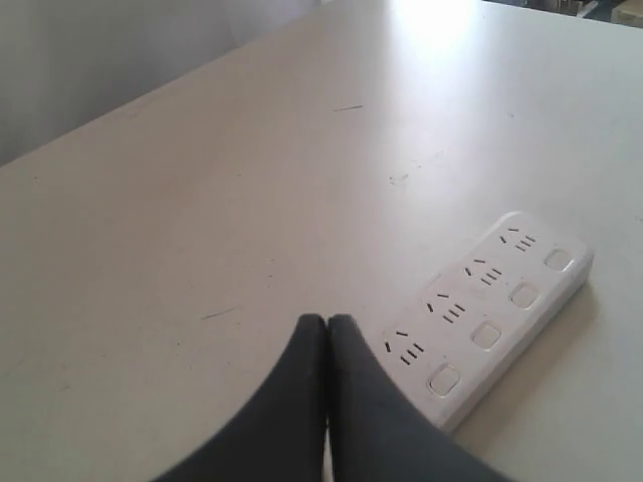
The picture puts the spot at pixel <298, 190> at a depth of 46 cm.
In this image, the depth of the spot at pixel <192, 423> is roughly 31 cm.
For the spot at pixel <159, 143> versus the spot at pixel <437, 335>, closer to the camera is the spot at pixel <437, 335>.
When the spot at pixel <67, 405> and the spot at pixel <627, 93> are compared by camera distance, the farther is the spot at pixel <627, 93>.
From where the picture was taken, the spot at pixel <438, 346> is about 29 cm away.
